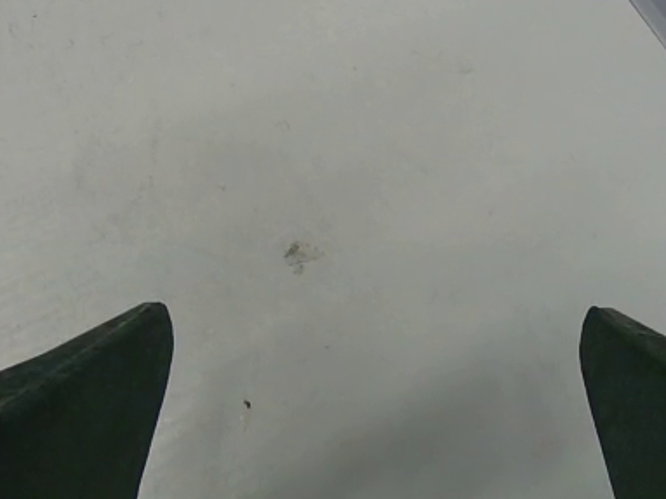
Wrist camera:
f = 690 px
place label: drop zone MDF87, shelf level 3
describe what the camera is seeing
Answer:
A pale grey-white surface with small marks and specks on it, with two dark gripper fingers at the lower left and right edges.
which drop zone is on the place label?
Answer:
The drop zone is MDF87.
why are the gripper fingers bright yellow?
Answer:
They aren't yellow, they're very dark, nearly black.
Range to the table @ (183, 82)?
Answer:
The depth is 9.6 inches.
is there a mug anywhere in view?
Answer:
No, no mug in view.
